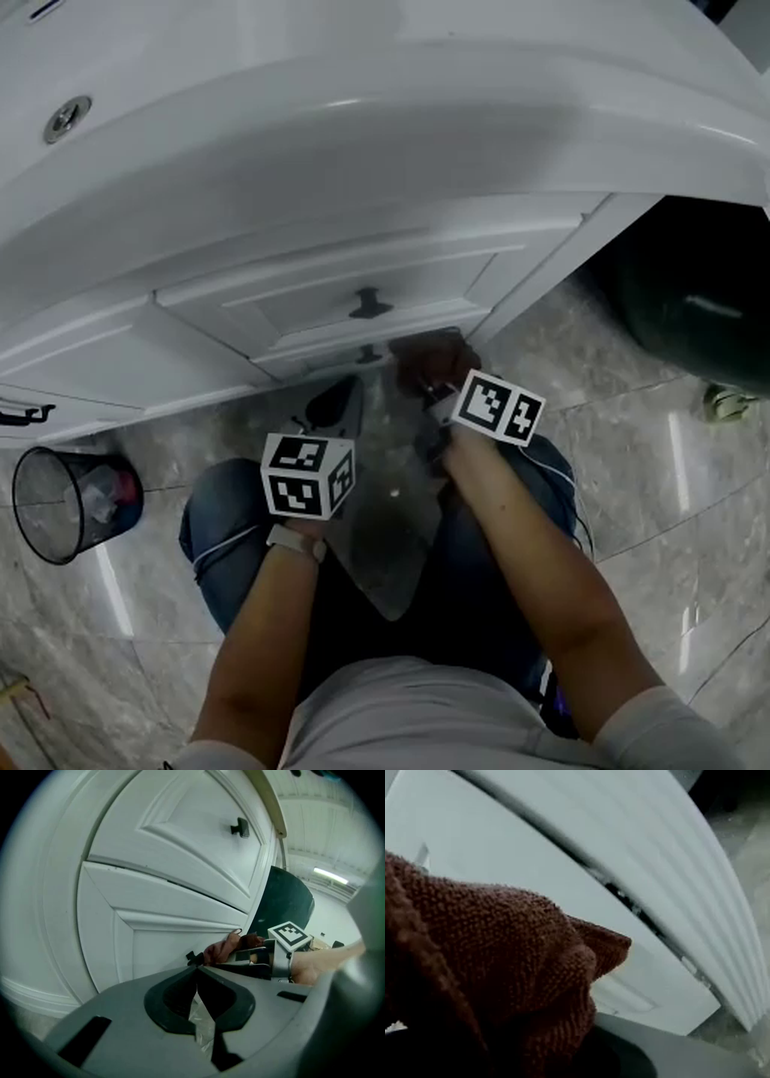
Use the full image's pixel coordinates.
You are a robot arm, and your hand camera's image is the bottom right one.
which nearer the surface at 523,873 vs the surface at 682,917 ... surface at 523,873
the surface at 652,936 depth value (cm) ... 9.9
distant one of the surface at 650,961, the surface at 484,866 ... surface at 650,961
the surface at 683,866 z distance from camera (cm) ... 8.0
distance camera to the surface at 693,902 (cm) ... 9.0
range the surface at 682,917 to the surface at 650,961 (cm) ... 3.1
